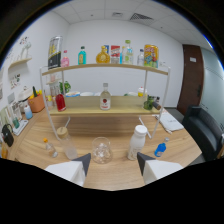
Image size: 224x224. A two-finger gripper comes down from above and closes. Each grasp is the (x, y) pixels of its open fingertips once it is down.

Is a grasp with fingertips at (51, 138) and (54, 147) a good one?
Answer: No

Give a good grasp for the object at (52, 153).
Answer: [[43, 147], [52, 143]]

